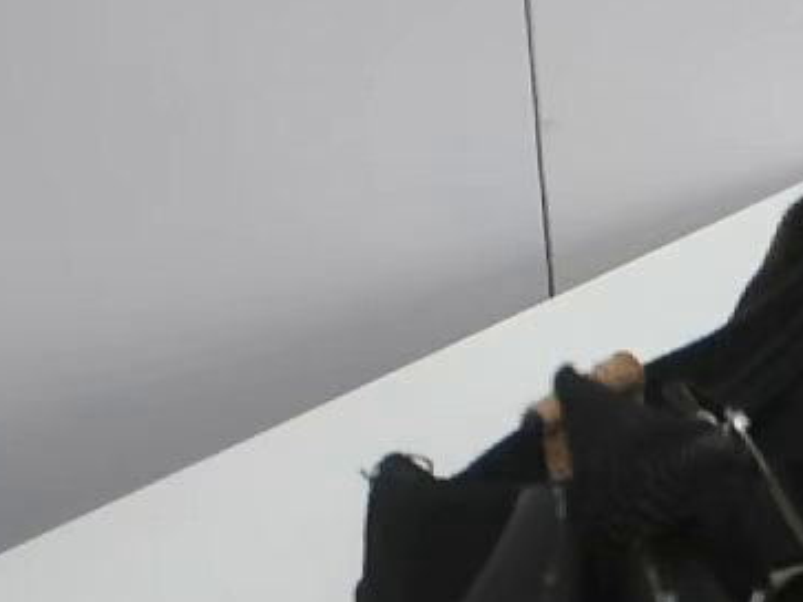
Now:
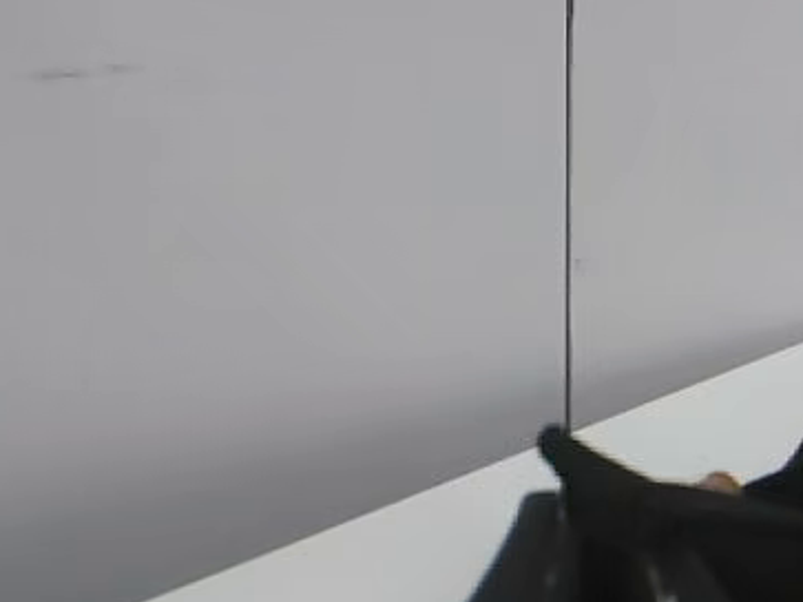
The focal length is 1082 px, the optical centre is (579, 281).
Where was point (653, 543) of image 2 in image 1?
on the gripper
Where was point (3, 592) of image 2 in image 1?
out of view
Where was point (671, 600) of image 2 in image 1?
on the gripper
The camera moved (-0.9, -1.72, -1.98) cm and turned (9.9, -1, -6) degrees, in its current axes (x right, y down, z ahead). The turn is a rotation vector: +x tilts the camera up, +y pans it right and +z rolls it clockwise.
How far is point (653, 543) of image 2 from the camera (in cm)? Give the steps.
In image 1: it moves with the camera, so can't triangulate
Estimated depth ≈ 10.3 cm
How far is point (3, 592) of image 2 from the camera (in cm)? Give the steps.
In image 1: out of view, so can't triangulate
Estimated depth ≈ 51.6 cm
